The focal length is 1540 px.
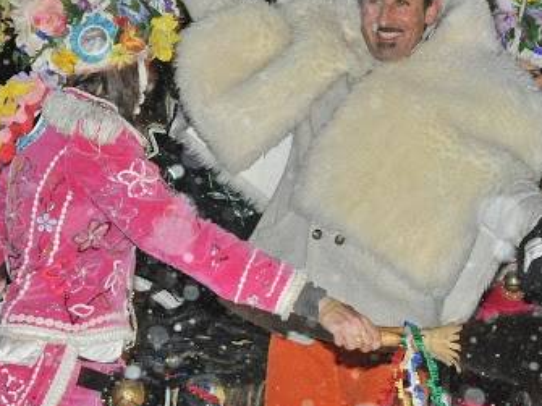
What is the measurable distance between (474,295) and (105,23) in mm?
1700

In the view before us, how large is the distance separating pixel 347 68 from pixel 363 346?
1.68 m

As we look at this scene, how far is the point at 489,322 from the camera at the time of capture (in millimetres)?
4129

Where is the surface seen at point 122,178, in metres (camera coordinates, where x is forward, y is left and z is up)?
(4.01, 0.38, 0.06)

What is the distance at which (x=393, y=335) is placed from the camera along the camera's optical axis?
4.14 metres

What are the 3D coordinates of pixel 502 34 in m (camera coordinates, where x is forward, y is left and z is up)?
(6.74, -1.02, 0.74)

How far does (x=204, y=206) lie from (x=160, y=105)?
1.50ft

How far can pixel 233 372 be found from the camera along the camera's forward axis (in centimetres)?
656

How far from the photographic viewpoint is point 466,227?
5.09 m

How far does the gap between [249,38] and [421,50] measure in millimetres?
624

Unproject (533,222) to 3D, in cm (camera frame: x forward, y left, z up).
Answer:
(491, -84, -6)

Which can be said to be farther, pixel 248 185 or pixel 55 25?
pixel 248 185

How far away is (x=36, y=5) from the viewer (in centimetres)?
437

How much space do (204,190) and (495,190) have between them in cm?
117

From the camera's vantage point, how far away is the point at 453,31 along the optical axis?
213 inches

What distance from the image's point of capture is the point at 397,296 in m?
5.19

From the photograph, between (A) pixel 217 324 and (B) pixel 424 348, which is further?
(A) pixel 217 324

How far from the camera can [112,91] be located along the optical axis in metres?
4.26

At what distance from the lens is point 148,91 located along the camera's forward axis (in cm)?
436

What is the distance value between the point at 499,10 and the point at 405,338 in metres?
3.08

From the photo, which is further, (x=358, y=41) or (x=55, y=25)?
(x=358, y=41)
